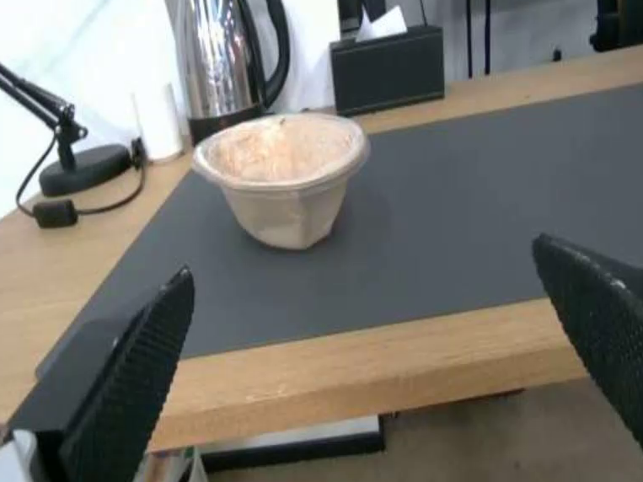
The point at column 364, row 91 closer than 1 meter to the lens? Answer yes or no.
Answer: yes
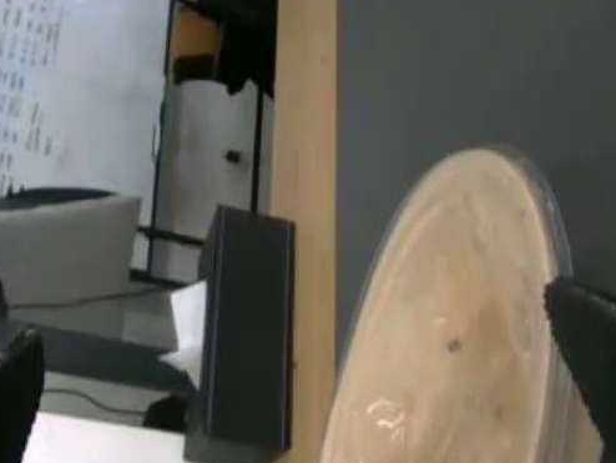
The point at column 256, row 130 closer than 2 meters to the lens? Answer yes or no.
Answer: no
